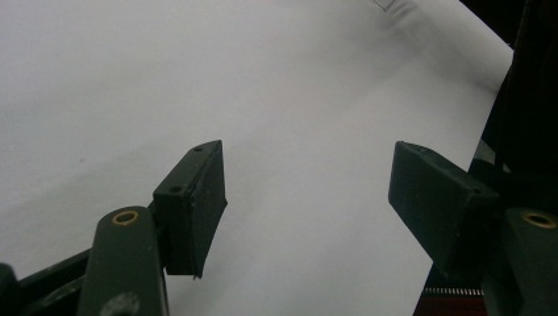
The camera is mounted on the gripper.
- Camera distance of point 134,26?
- 18.6 cm.
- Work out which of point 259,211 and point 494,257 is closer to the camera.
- Point 494,257.
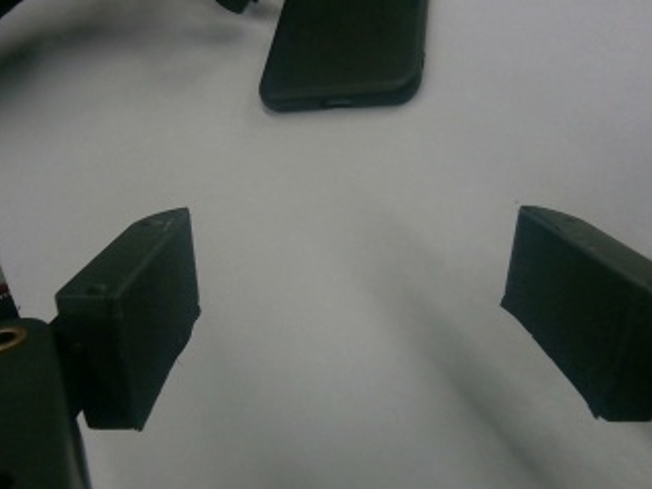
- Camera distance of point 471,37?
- 20.7 cm.
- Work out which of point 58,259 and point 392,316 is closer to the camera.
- Point 392,316.
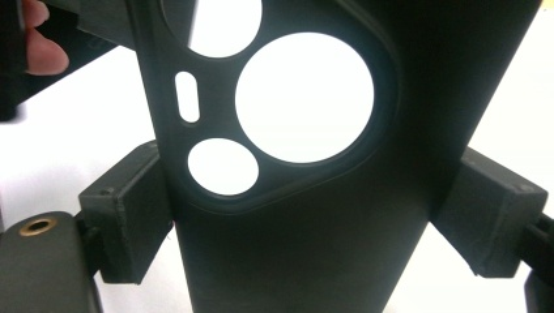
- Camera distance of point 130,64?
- 37.5 cm.
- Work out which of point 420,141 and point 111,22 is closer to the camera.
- Point 420,141.
